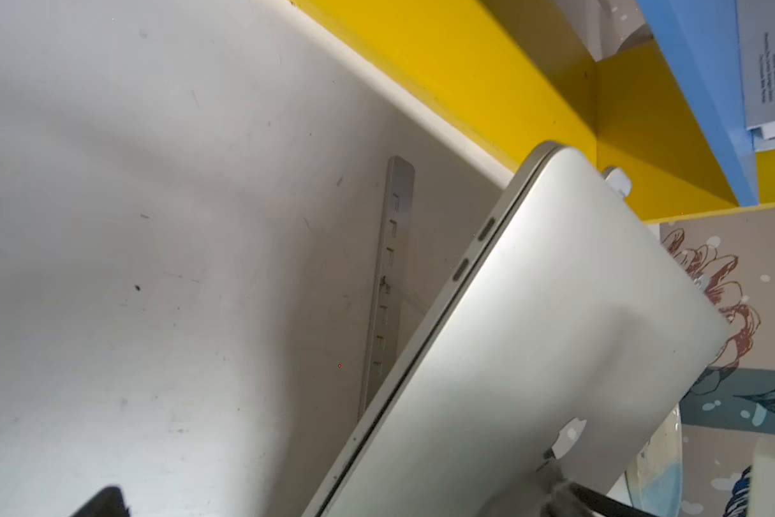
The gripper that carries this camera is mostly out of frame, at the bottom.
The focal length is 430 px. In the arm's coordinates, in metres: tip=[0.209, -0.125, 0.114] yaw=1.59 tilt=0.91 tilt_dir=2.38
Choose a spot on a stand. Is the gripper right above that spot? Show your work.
Stand: pixel (386, 289)
Where the gripper would land: (163, 425)
Error right in the image ≈ 0.132 m
Error up in the image ≈ 0.057 m
Image right, in the arm's axes = (cos(yaw), sin(yaw)) = (cos(1.59), sin(1.59)) = (-0.019, 1.000)
Image up, in the arm's axes = (-sin(yaw), cos(yaw)) = (-1.000, -0.019)
Move = error right × image right + error up × image up = 0.132 × (-0.019, 1.000) + 0.057 × (-1.000, -0.019) = (-0.060, 0.131) m
New position = tip + move = (0.209, -0.125) + (-0.060, 0.131) = (0.149, 0.006) m
Distance to move = √((-0.060)² + 0.131²) = 0.144 m
Lined up (within 0.02 m)? 0.144 ≥ 0.02, so no
